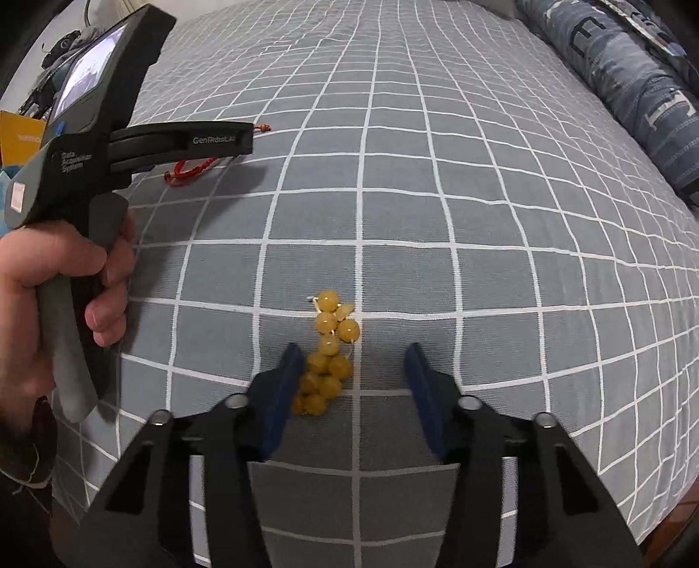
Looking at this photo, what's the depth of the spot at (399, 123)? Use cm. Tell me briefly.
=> Approximately 19.2 cm.
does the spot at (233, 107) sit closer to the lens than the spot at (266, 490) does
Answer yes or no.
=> no
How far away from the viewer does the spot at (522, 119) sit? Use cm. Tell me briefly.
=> About 21.7 cm.
